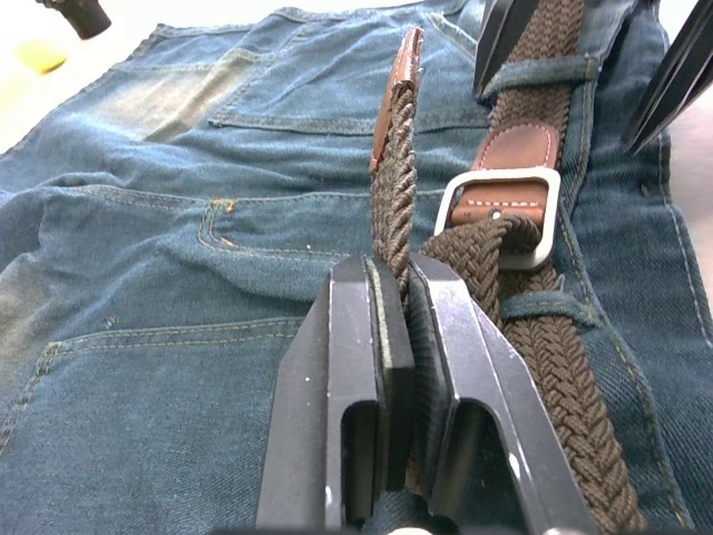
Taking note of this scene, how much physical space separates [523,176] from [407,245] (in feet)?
0.33

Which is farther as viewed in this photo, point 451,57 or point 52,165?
point 52,165

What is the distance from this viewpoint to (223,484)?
15.3 centimetres

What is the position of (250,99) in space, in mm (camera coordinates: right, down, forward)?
(-79, -126, 333)

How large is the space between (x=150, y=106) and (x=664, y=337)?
405mm

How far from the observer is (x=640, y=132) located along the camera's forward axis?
0.16 m

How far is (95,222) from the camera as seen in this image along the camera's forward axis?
26.2 centimetres

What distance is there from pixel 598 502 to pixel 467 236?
2.84 inches

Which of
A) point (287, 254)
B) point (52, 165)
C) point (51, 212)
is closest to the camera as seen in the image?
point (287, 254)

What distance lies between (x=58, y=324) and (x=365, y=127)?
0.20 meters

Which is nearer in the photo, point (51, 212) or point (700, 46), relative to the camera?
point (700, 46)

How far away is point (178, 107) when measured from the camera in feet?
1.18

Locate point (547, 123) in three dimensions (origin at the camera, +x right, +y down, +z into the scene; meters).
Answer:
(0.084, -0.062, 0.188)

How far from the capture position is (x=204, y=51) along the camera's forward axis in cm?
43.4

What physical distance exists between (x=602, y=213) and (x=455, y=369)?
0.475 feet

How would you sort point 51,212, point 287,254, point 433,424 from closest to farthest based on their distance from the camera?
point 433,424
point 287,254
point 51,212

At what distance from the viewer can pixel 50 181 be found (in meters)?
0.31

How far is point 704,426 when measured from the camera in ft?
0.40

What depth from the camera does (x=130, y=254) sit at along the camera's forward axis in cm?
24.2

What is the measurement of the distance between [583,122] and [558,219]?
0.174 feet

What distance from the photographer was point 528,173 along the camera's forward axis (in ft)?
0.55

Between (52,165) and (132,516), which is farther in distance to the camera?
(52,165)

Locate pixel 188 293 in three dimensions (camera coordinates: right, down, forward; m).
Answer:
(-0.081, 0.014, 0.214)
